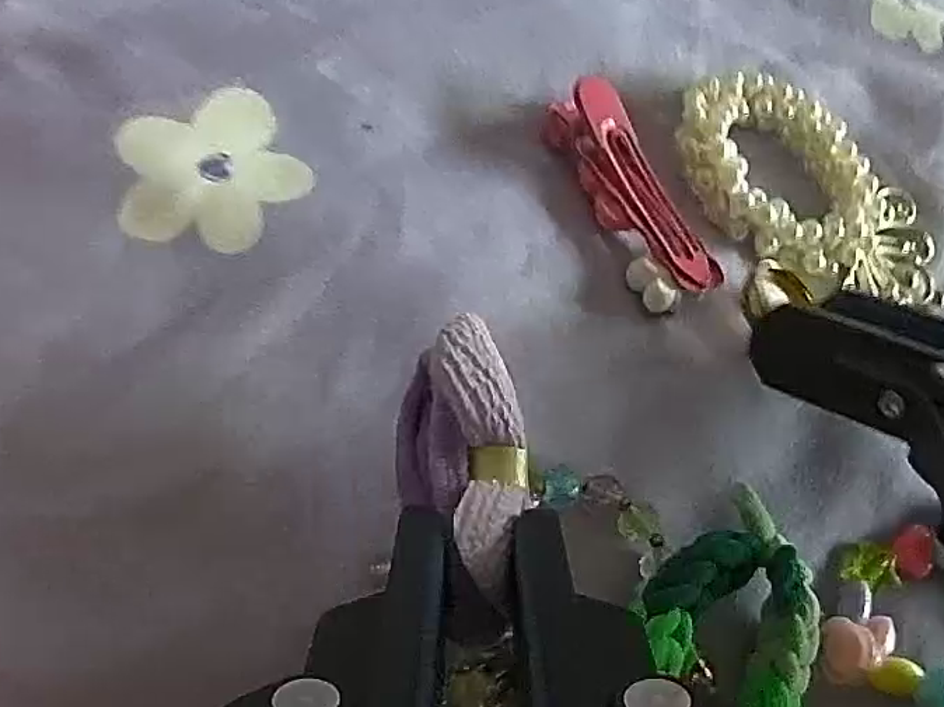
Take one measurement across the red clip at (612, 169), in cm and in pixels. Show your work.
Real span ≈ 5.0 cm
Endpoints: (573, 102), (681, 286)
Apparent span = √((681 - 573)² + (286 - 102)²) = 213 px
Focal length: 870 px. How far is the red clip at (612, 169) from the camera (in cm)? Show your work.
Depth = focal length × real span / apparent span = 870 × 5.0 / 213 = 20.4 cm
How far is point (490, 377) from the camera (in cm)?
13.1
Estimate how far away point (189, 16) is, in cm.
19.7
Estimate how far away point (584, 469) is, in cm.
16.5
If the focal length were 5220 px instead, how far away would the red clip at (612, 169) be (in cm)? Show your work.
Depth = focal length × real span / apparent span = 5220 × 5.0 / 213 = 122.5 cm
